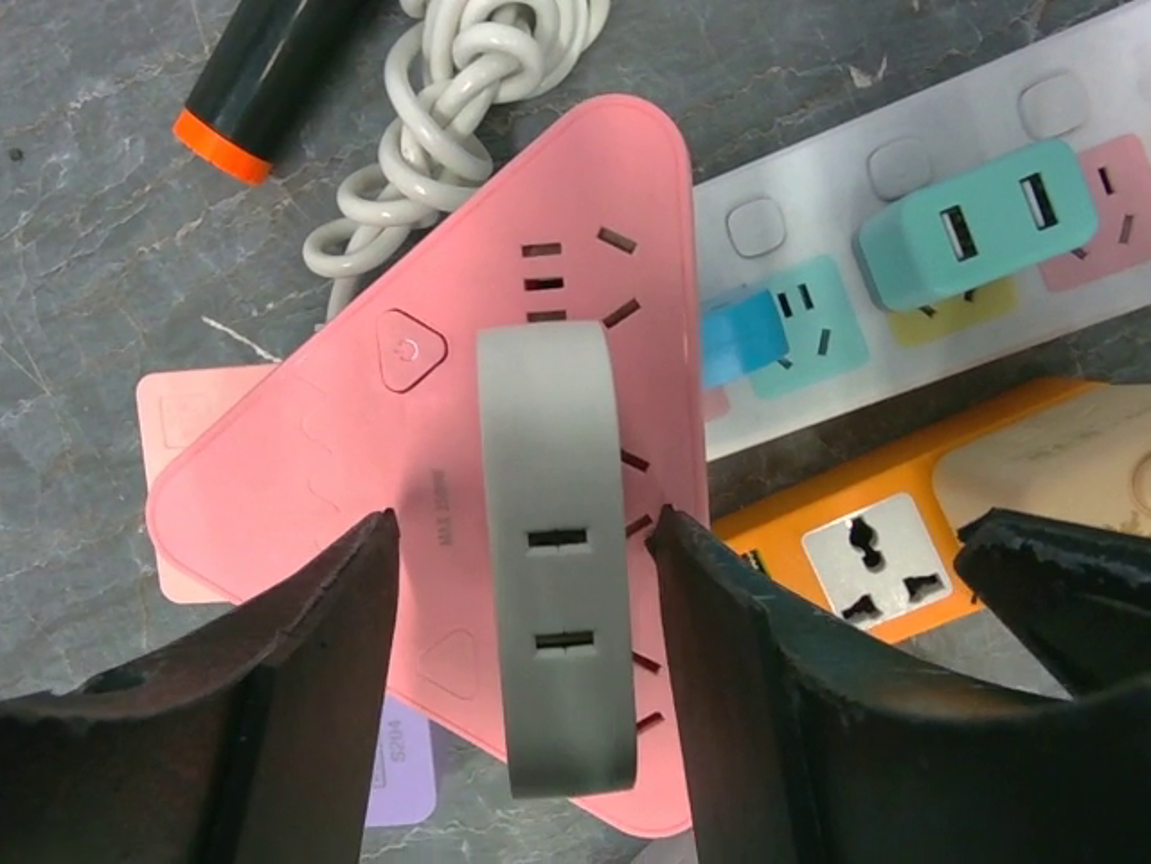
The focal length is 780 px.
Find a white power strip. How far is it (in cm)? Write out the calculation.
Pixel: (1085, 89)
Edge pixels: (946, 82), (1039, 343)
Apparent size = √((1039 - 946)² + (343 - 82)²) = 277 px
Actual size ≈ 7.7 cm
Depth = focal length × actual size / apparent size = 780 × 7.7 / 277 = 21.7 cm
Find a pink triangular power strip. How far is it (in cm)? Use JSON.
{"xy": [344, 441], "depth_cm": 15.6}
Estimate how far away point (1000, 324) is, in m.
0.217
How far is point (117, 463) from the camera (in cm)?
30.3
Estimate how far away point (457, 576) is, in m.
0.156
